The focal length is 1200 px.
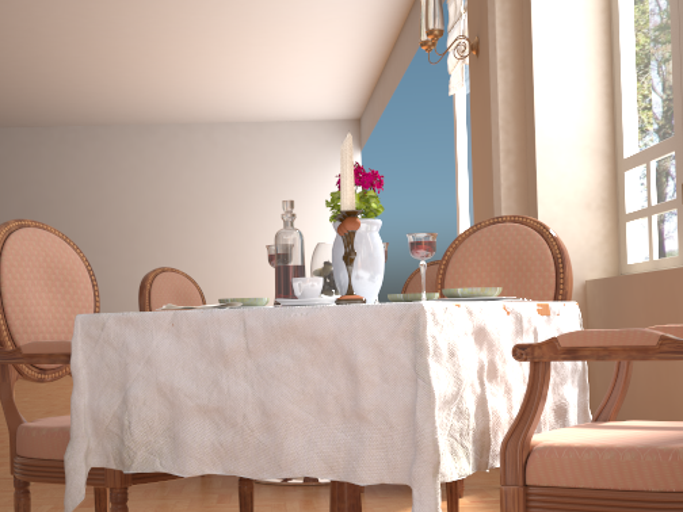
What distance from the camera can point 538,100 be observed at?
5.35 meters

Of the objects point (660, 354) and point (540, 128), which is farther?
point (540, 128)

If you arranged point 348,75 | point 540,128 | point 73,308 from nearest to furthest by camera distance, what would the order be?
point 73,308 < point 540,128 < point 348,75

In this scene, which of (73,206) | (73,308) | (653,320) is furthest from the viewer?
(73,206)

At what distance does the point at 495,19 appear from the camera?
18.2ft

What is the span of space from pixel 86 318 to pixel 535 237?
138 centimetres

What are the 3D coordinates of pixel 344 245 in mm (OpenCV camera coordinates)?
(6, -20, 2357)

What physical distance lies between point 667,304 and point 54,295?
2.25 m

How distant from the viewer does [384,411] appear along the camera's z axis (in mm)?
2021

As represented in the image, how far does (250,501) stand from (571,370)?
0.87m

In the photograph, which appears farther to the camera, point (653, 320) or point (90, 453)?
point (653, 320)

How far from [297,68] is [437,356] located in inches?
557

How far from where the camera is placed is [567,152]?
5348 millimetres

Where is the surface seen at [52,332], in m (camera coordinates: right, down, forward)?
(-0.72, 0.19, 2.95)

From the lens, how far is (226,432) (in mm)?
2183

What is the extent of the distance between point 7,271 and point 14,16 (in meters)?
10.6

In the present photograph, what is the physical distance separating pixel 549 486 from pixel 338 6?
36.9 ft

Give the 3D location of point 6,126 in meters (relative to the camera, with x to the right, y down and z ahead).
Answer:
(-5.51, -2.13, 19.57)

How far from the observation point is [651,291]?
14.5 ft

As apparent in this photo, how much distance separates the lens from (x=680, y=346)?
1935 mm

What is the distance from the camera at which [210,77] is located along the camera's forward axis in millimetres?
16305

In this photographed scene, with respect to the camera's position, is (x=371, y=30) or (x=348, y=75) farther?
(x=348, y=75)

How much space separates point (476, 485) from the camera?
4653 millimetres
